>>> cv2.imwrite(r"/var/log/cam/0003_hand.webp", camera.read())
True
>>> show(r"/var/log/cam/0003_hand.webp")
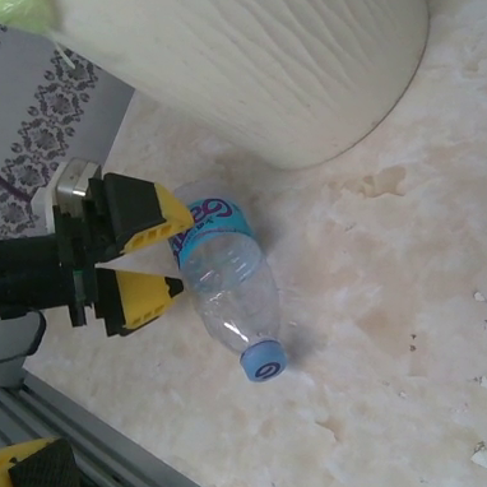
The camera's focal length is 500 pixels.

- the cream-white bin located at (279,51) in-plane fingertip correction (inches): left by 1.0, then up by 2.4
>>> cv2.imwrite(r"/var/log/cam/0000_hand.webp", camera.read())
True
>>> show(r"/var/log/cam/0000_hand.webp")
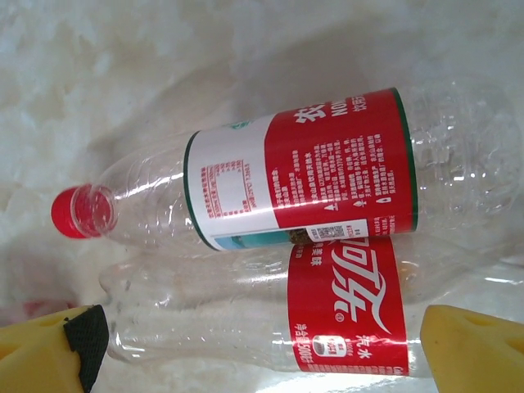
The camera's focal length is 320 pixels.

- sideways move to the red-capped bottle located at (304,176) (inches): right by 0.6
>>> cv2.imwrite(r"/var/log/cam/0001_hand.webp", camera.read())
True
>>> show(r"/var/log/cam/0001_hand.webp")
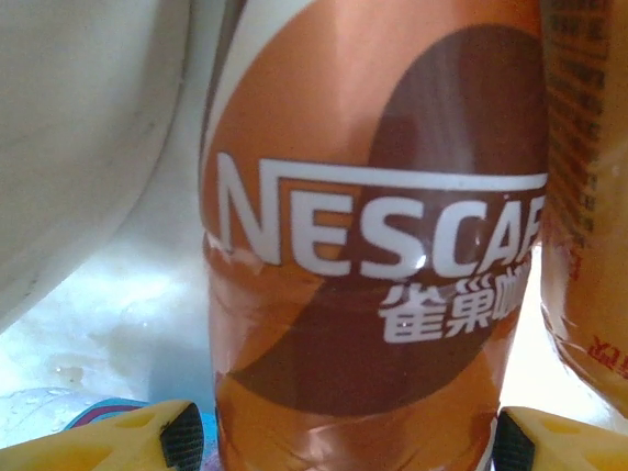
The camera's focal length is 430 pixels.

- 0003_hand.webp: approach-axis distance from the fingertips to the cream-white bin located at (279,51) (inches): 11.7
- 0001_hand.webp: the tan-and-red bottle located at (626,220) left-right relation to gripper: right
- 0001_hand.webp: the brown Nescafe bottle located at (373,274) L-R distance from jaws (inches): right by 0.1
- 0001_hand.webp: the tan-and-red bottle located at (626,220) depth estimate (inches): 2.0
